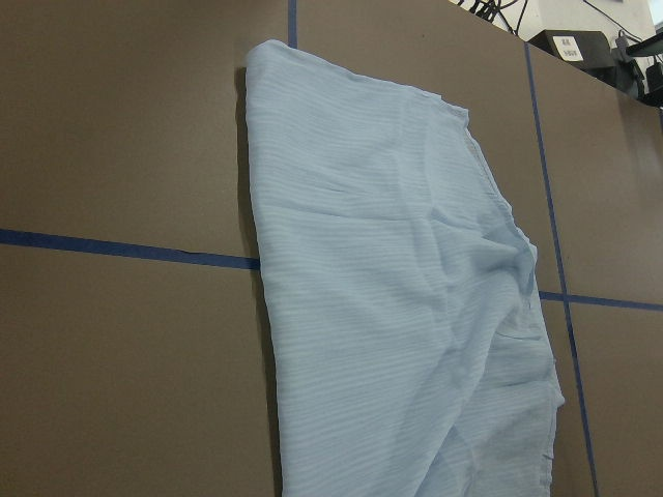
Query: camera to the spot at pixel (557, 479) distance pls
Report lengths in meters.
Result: About 0.533 m.
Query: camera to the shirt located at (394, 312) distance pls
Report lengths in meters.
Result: About 0.467 m.
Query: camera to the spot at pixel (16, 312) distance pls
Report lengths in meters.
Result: About 0.309 m.
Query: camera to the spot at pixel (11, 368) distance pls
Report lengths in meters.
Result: About 0.301 m.
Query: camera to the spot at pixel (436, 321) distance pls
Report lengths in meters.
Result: About 0.496 m.
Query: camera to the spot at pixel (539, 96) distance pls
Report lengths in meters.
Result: About 0.722 m.
